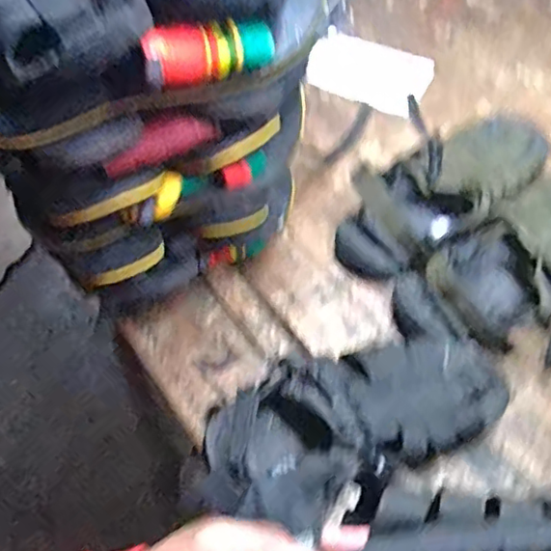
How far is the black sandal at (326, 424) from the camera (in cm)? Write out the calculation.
Edge pixels: (190, 462), (501, 416)
Physical size ≈ 27.5 cm
Apparent size = sqrt((501 - 190)^2 + (462 - 416)^2) = 314 px
Focal length ≈ 630 px
Depth = focal length * physical size / apparent size = 630 * 27.5 / 314 = 55.2 cm
